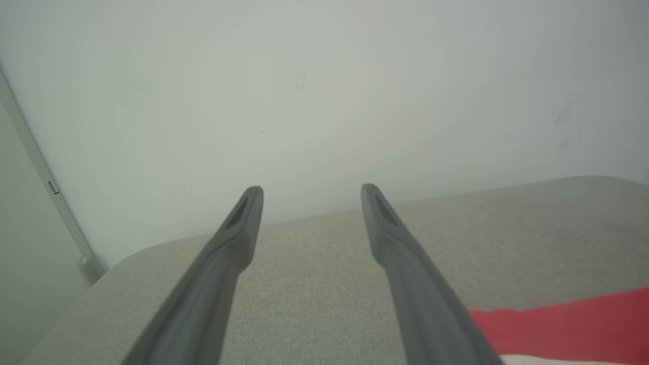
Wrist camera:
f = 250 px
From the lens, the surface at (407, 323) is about 0.061 m away.
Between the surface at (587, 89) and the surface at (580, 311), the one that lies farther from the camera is the surface at (587, 89).
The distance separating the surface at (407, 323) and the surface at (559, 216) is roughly 0.495 m.
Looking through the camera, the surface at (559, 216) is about 0.393 m away.
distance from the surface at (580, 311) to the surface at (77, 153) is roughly 0.971 m
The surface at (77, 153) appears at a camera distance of 0.601 m.
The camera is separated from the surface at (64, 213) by 0.630 m.
